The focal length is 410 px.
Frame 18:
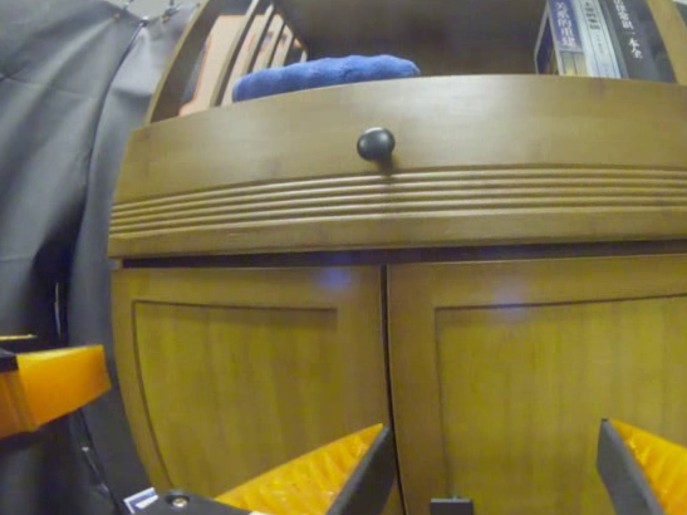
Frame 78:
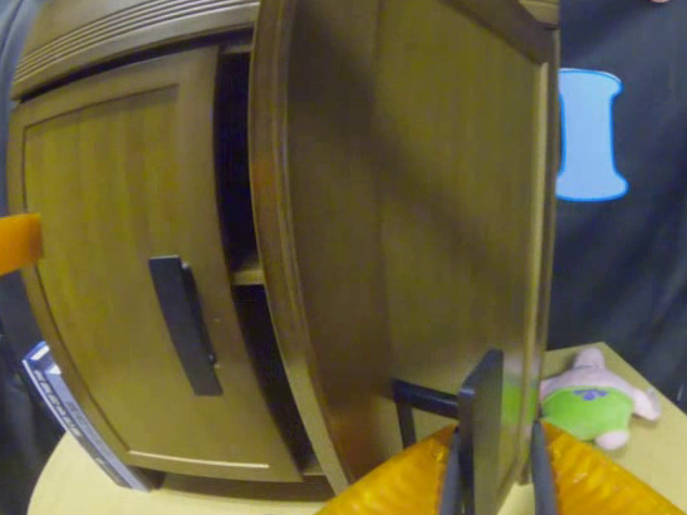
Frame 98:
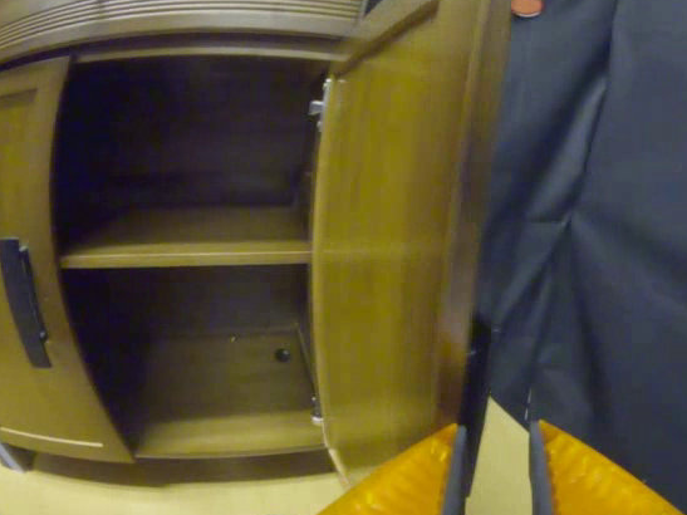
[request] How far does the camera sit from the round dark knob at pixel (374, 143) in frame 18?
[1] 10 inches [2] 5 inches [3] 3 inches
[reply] 1
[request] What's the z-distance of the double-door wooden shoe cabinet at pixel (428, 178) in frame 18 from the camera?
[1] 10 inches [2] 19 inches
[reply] 1
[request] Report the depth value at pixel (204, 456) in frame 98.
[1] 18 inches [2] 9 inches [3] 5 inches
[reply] 1
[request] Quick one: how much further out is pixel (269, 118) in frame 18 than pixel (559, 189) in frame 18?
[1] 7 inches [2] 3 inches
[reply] 2
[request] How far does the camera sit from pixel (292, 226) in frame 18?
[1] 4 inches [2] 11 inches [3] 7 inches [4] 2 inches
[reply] 2
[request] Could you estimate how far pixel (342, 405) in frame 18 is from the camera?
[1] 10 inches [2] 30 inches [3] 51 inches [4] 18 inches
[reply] 1
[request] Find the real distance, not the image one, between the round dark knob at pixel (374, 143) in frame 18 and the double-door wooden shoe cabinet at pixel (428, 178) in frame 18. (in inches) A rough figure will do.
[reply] 2 inches
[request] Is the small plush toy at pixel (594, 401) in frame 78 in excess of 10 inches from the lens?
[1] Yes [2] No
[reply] 1
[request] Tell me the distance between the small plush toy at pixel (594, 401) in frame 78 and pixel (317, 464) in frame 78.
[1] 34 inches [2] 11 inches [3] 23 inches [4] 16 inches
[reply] 4
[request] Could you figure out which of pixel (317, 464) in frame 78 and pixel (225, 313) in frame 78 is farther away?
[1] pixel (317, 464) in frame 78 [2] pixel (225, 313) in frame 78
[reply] 1
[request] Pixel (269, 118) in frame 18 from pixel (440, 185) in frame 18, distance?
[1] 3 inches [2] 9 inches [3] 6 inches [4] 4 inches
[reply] 3
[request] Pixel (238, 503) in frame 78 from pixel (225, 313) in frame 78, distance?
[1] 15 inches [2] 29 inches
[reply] 1
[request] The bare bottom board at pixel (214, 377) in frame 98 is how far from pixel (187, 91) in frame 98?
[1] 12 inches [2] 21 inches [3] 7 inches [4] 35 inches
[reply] 2
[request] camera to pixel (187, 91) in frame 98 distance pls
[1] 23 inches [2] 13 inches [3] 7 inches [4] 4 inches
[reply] 1
